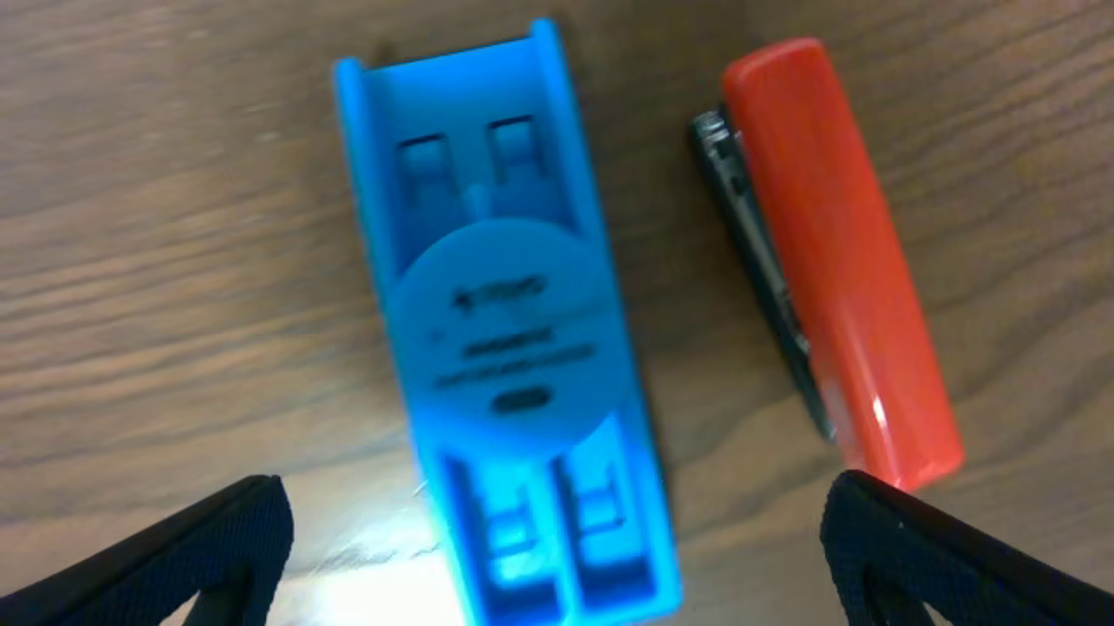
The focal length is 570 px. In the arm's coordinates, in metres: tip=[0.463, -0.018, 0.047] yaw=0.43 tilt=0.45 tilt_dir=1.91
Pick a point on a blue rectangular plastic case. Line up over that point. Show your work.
Blue rectangular plastic case: at (505, 348)
Going straight down, the gripper lands at: (546, 470)
Offset right in the picture ≈ -0.009 m
Offset up in the picture ≈ 0.027 m
Picture right, in the arm's axes = (cos(yaw), sin(yaw)) = (cos(0.43), sin(0.43)) = (0.909, 0.417)
Picture up, in the arm's axes = (-sin(yaw), cos(yaw)) = (-0.417, 0.909)
Move = offset right × picture right + offset up × picture up = -0.009 × (0.909, 0.417) + 0.027 × (-0.417, 0.909) = (-0.019, 0.021) m
New position = tip + move = (0.463, -0.018) + (-0.019, 0.021) = (0.444, 0.003) m
Length of the move = √((-0.019)² + 0.021²) = 0.028 m
Lined up already (within 0.02 m)? 0.028 ≥ 0.02, so no
